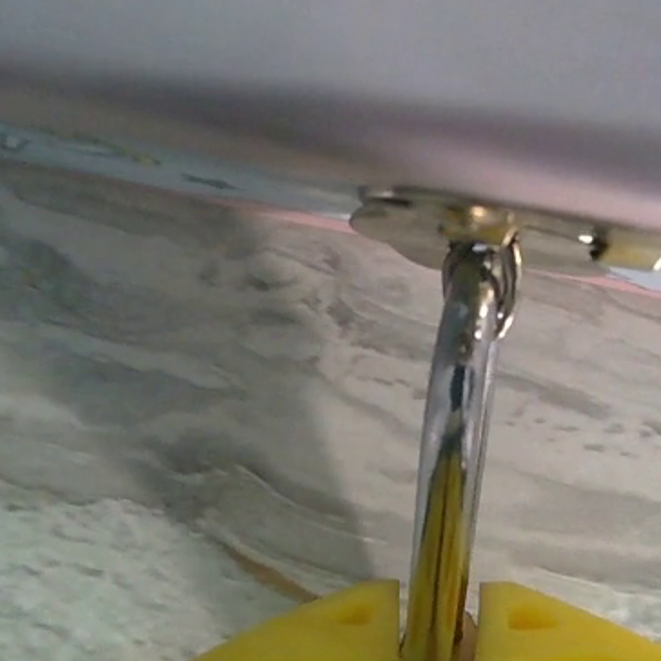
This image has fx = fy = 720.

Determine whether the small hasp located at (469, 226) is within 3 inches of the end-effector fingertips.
yes
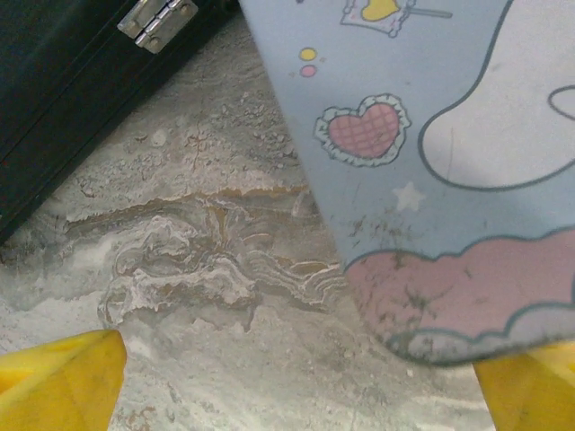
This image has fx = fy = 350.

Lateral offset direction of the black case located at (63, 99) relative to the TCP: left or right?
Going by the photo, left.
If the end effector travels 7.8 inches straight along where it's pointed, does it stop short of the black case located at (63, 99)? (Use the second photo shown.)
no
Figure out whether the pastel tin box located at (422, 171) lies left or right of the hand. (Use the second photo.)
Right, I think.
